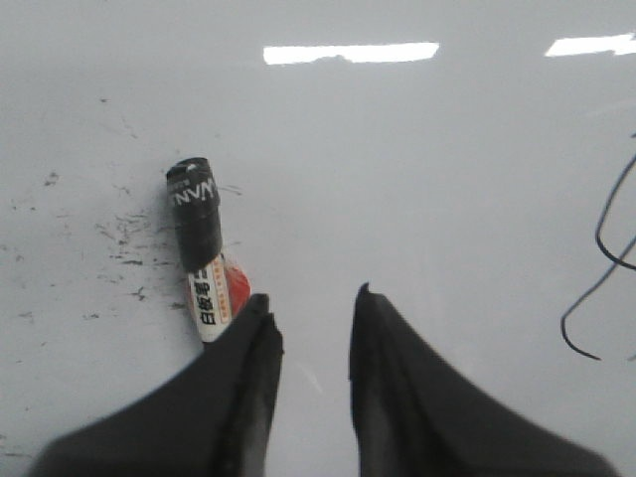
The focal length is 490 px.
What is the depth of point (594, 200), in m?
0.263
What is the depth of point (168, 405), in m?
0.069
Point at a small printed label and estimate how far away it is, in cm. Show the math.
Location: (209, 283)
Edge pixels: (190, 302), (229, 296)
Size in pixels = sqrt((229 - 190)**2 + (302 - 296)**2) = 39 px
True size ~ 1.7 cm
Distance from the camera = focal length * true size / size in pixels = 490 * 1.7 / 39 = 21.4 cm
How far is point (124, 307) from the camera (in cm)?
23.4
